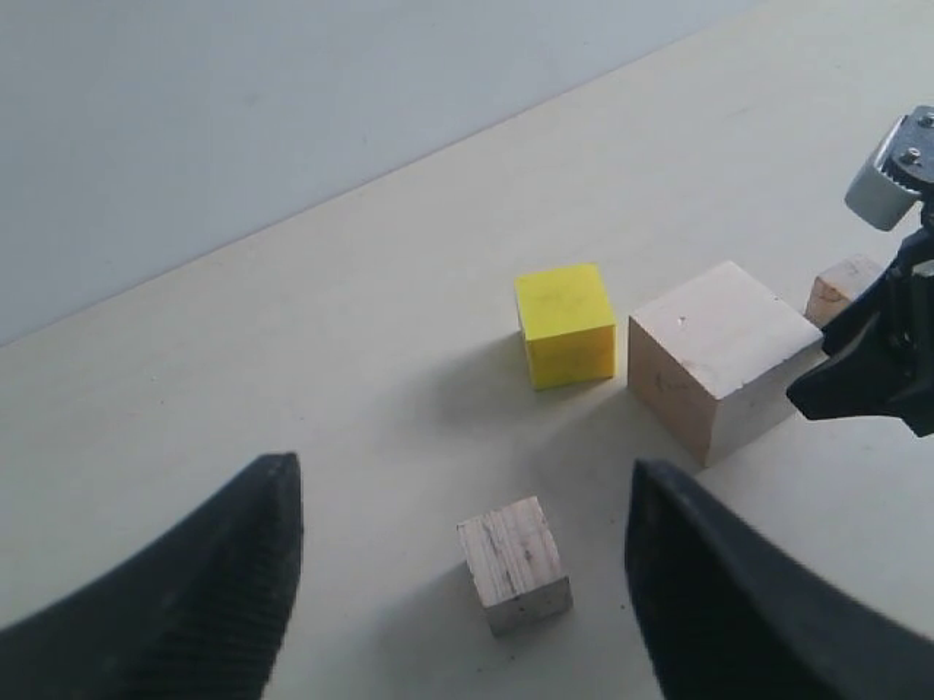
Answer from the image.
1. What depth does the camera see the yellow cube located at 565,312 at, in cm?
The yellow cube located at 565,312 sits about 48.4 centimeters away.
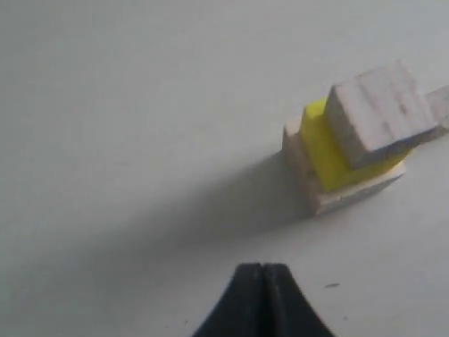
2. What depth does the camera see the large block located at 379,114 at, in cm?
The large block located at 379,114 sits about 26.8 centimeters away.
